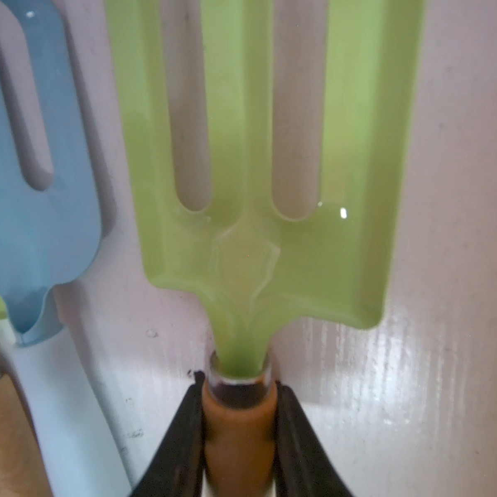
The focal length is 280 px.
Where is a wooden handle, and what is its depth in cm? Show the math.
Location: (240, 430)
Edges: (205, 438), (274, 438)
Span in the image = 274 − 205 = 69 px
True span ≈ 1.9 cm
Distance from the camera = focal length × true span / span in the image = 280 × 1.9 / 69 = 7.7 cm
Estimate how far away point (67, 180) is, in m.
0.09
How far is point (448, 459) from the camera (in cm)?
9.4
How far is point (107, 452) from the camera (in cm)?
11.5
